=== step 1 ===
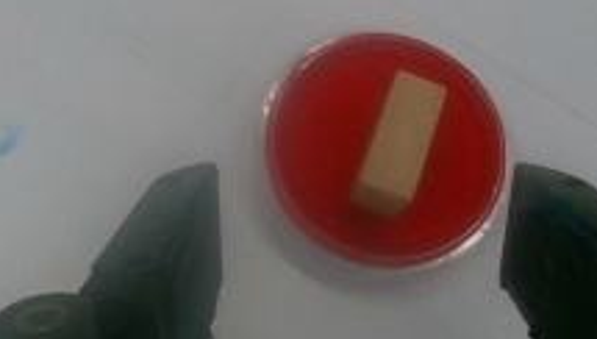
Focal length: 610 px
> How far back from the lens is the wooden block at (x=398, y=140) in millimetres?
163mm
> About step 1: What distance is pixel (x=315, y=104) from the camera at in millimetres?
190mm
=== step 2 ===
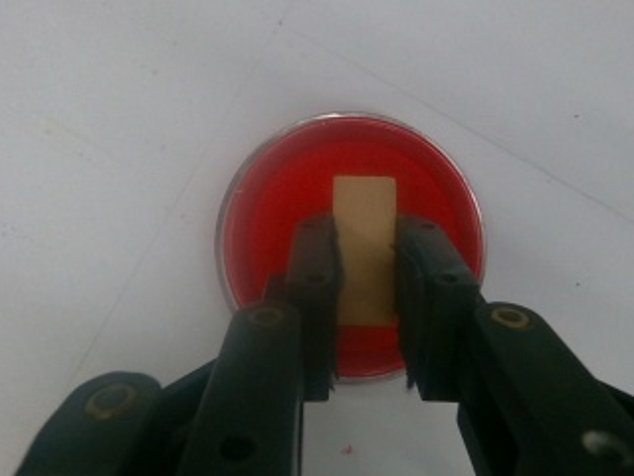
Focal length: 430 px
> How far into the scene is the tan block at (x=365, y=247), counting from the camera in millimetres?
95mm
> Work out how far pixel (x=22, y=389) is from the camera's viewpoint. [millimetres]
129mm
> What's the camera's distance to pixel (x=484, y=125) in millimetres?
149mm
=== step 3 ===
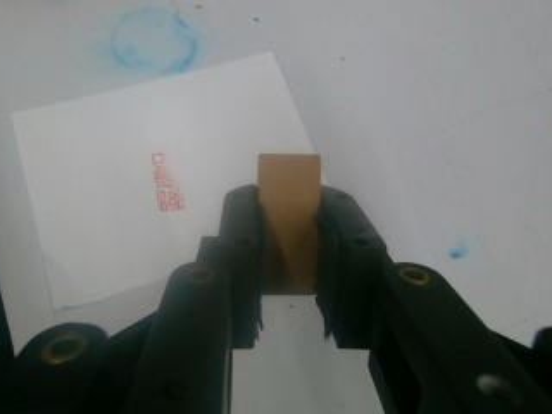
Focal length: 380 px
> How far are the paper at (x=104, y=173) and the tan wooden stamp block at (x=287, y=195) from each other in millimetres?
133mm
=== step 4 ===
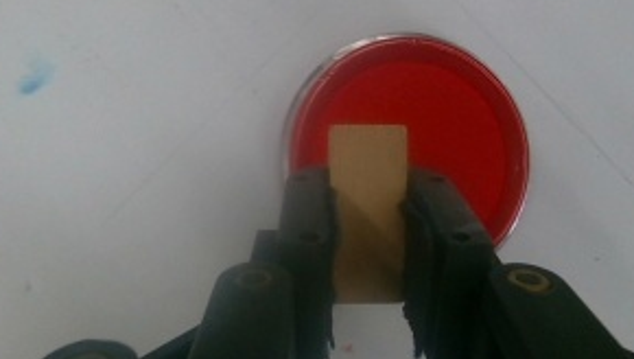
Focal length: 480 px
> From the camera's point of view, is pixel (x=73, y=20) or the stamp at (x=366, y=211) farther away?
pixel (x=73, y=20)
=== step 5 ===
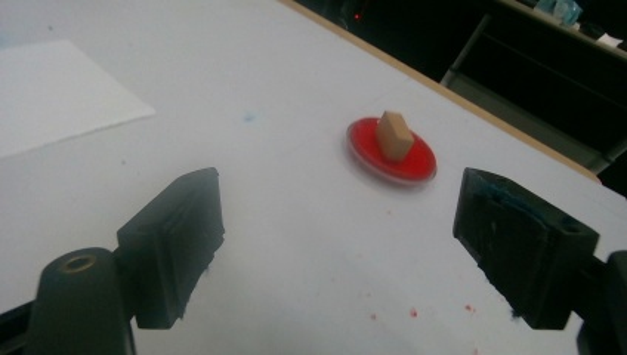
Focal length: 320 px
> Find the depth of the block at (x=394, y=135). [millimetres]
236mm
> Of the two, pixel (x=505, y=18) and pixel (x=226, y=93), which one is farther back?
pixel (x=505, y=18)
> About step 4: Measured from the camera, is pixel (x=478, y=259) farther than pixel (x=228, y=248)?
nope
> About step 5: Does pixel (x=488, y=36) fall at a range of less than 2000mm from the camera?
yep
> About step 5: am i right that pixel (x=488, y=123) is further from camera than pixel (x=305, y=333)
yep
